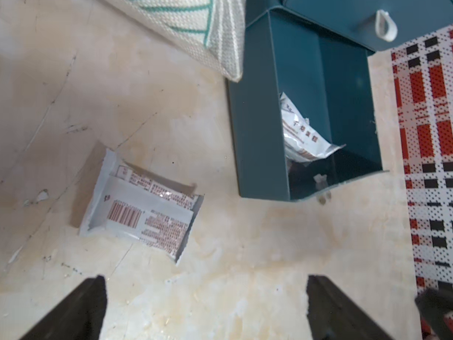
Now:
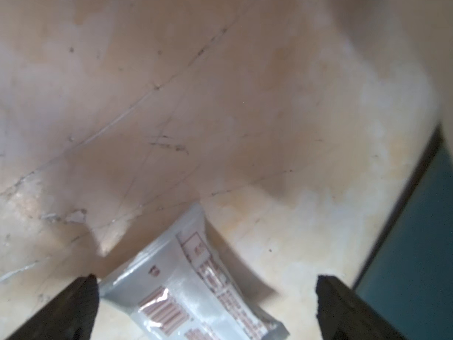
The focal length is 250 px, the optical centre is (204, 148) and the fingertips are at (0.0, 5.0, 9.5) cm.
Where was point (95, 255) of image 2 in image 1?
[67, 214]
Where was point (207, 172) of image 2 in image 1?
[108, 134]
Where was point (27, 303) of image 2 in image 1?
[37, 267]
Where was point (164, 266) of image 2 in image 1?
[111, 191]
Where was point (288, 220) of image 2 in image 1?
[172, 140]
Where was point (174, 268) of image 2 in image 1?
[117, 188]
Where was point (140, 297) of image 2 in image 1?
[106, 214]
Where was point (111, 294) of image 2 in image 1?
[89, 226]
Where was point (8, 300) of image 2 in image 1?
[24, 271]
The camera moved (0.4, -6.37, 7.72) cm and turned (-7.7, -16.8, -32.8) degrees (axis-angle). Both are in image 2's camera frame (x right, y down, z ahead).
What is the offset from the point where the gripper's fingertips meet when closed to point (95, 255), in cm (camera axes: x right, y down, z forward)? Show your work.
Match in image 1: (67, 214)
Lens distortion: small
Without the rotation = (67, 214) rotated by (7.7, 16.8, 32.8) degrees = (146, 120)
Disparity in y = 120 - 255 = -135 px
Pixels from centre = 120 - 148 = -28 px
Depth = (focal length × move down - pixels from centre × move ahead) / disparity = (250 × (-6.37) - (-28) × 7.72) / (-135) = (-1592.5 - (-216.16)) / (-135) = -1376.34 / (-135) = 10.2 cm
Right of the camera ≈ -4.4 cm
Down from the camera ≈ 4.1 cm
Offset = (right, down, depth) - fingertips = (-4.4, 4.1, 10.2) - (0.0, 5.0, 9.5) = (-4.4, -0.9, 0.7) cm
Would closing now pinch that exact spot? maybe
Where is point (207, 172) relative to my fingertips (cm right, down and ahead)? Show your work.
Match in image 1: (108, 134)
Lens distortion: small
Without the rotation = (108, 134) rotated by (7.7, 16.8, 32.8) degrees = (212, 75)
Disparity in y = 75 - 172 = -97 px
Pixels from centre = 75 - 148 = -73 px
Depth = (focal length × move down - pixels from centre × move ahead) / disparity = (250 × (-6.37) - (-73) × 7.72) / (-97) = (-1592.5 - (-563.56)) / (-97) = -1028.94 / (-97) = 10.6 cm
Right of the camera = (x - centre x) × depth / focal length = (207 - 204) × 10.6 / 250 = 0.1 cm
Down from the camera = (y - centre y) × depth / focal length = (172 - 148) × 10.6 / 250 = 1.0 cm
Offset = (right, down, depth) - fingertips = (0.1, 1.0, 10.6) - (0.0, 5.0, 9.5) = (0.1, -4.0, 1.1) cm
Would closing now pinch that exact spot? no
